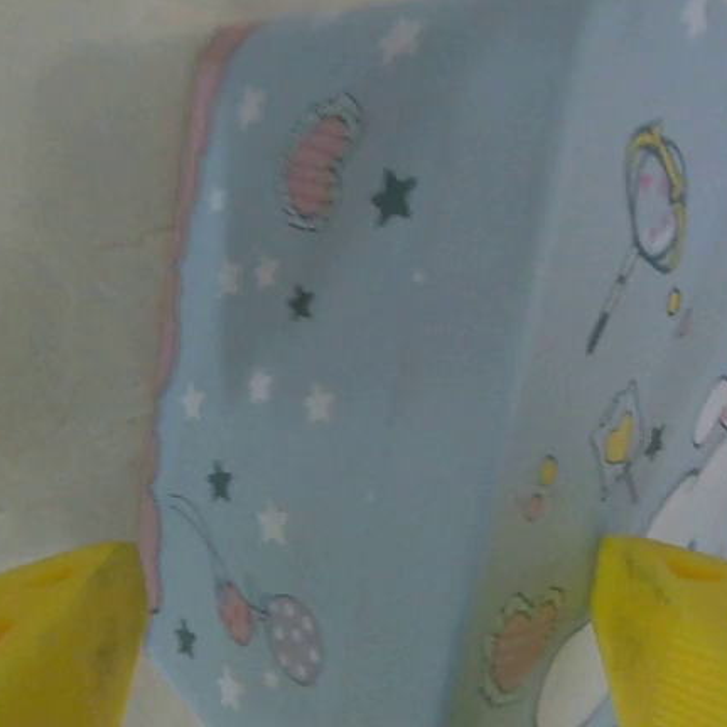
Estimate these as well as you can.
The left/right gap between the gripper fingers and the light-blue cartoon-printed tin box located at 532,250 measures 0.017 meters right.
